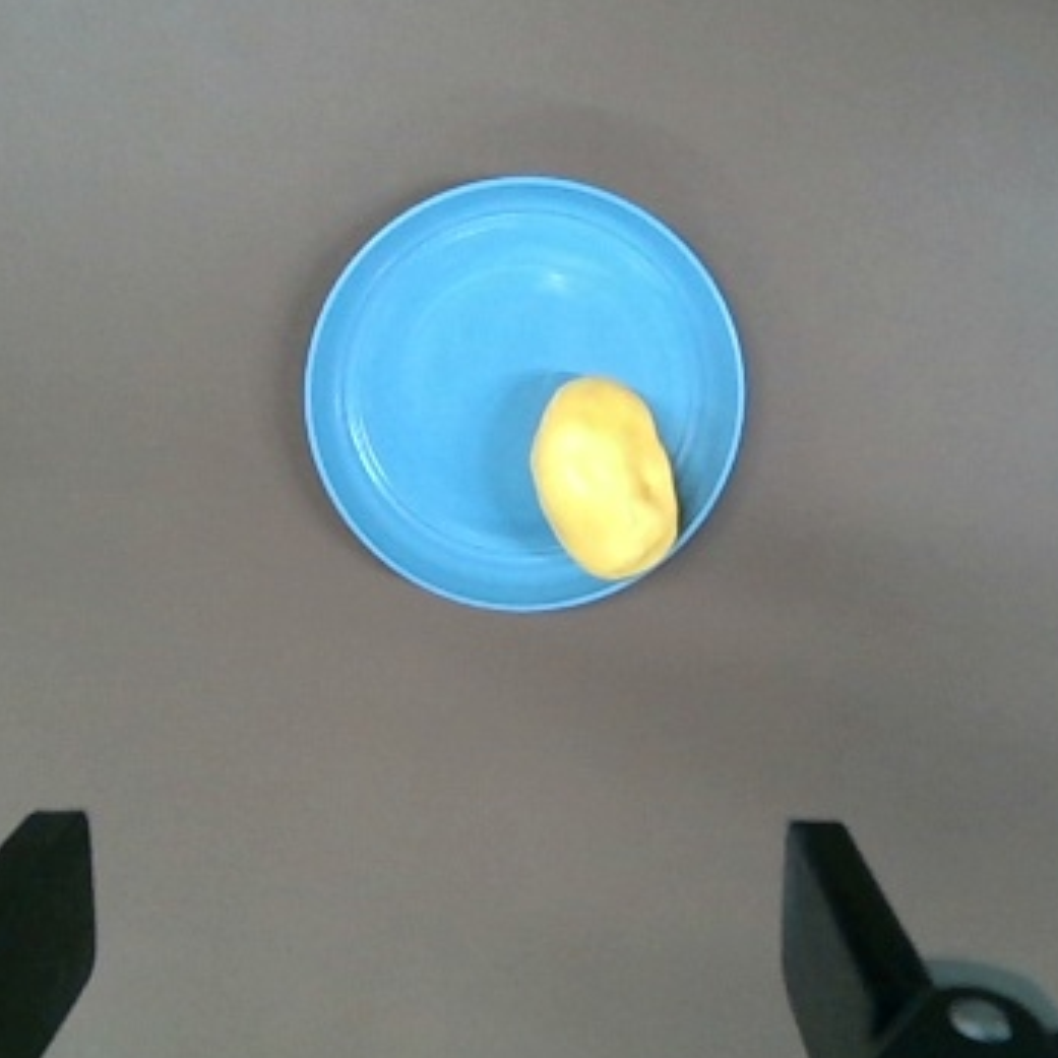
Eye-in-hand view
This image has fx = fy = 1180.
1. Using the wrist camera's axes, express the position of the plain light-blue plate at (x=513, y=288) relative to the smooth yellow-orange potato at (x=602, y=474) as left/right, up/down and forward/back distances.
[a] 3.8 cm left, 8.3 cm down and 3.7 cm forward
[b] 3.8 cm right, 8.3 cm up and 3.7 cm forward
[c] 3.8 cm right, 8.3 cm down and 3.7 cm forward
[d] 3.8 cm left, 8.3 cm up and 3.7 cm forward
d
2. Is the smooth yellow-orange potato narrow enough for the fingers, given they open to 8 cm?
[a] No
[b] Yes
b
